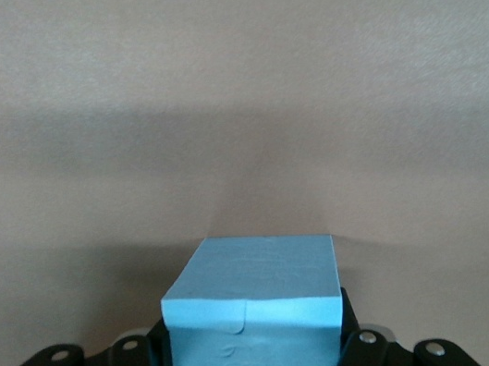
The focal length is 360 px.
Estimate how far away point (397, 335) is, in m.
0.177
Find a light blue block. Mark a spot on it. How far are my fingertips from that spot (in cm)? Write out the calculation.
Where the fingertips would meet: at (263, 303), depth ~ 16.4 cm
Light blue block: at (252, 308), depth ~ 11.4 cm
Forward = object depth - fingertip depth = 11.4 - 16.4 = -5.0 cm
Right of the fingertips ~ 0.0 cm
Down from the fingertips ~ -1.6 cm
Straight-line distance = sqrt(forward**2 + right**2 + down**2) = sqrt((-5.0)**2 + 0.0**2 + (-1.6)**2) = 5.2 cm
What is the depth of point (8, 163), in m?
0.167
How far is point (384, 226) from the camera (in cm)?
16.6
